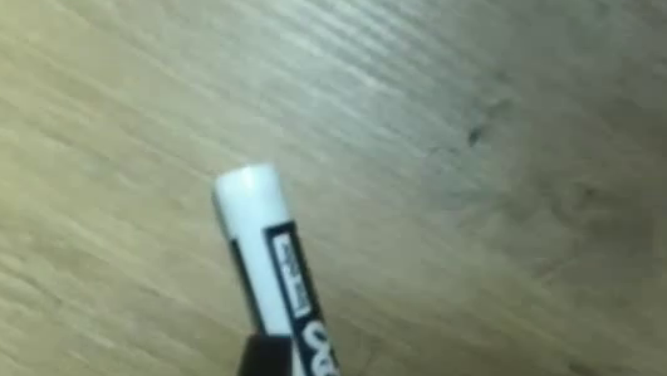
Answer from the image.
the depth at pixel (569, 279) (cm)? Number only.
26.1

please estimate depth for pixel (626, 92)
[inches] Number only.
10.4

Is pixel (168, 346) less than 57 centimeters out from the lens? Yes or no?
Yes.

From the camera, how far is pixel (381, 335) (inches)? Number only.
10.3

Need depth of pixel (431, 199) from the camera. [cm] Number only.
26.4

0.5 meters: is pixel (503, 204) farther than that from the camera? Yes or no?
No.

